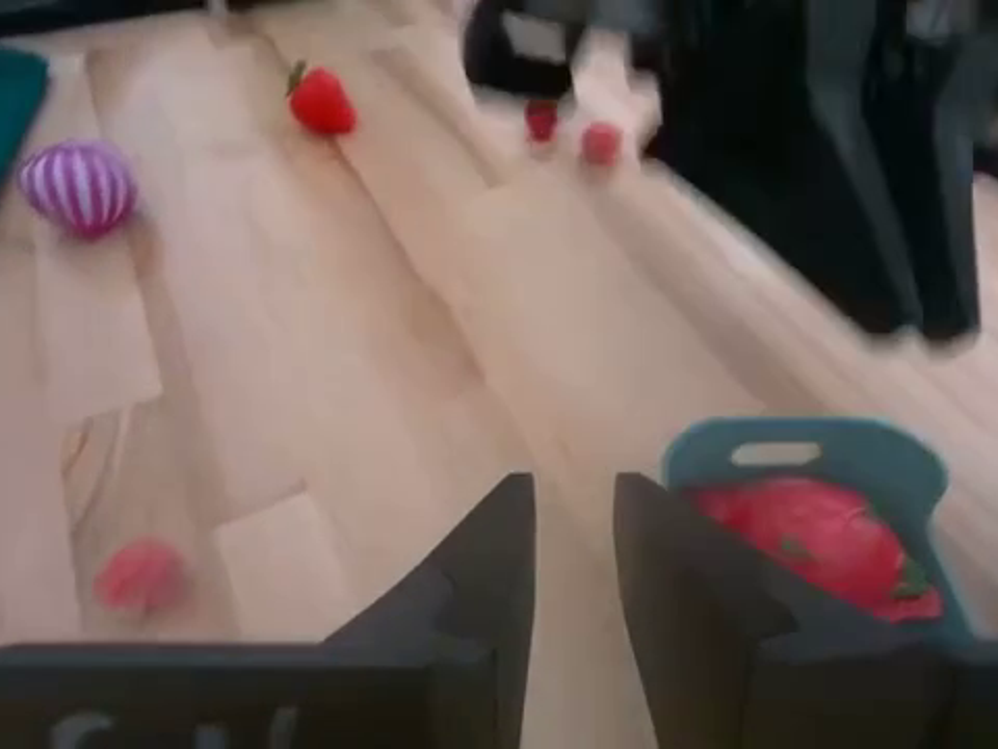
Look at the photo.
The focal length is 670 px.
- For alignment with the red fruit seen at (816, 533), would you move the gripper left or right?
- right
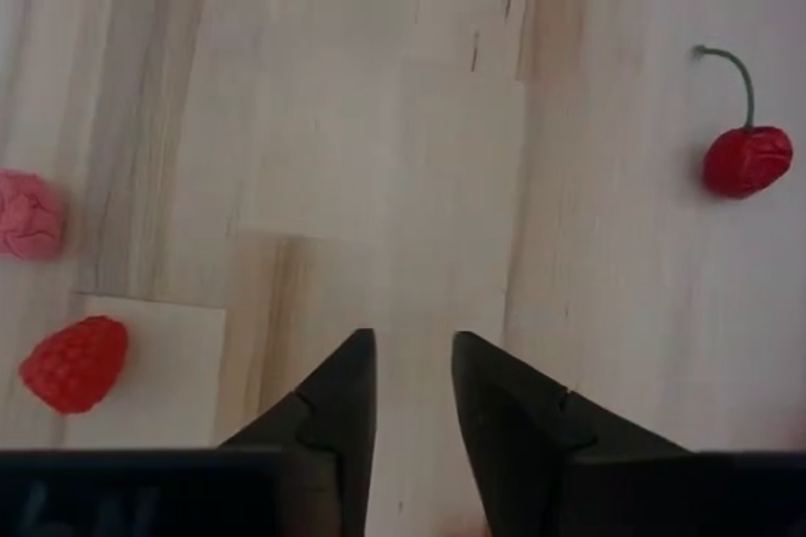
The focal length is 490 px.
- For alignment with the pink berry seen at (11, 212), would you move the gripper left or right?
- left
